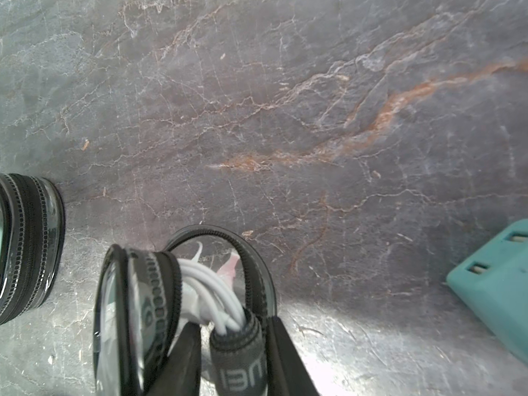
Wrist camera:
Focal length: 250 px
lateral/vertical alignment correction for the small teal-green cube plug adapter
Answer in a sentence. Before approaching the small teal-green cube plug adapter, the arm must first move 0.104m to the right and 0.024m up.
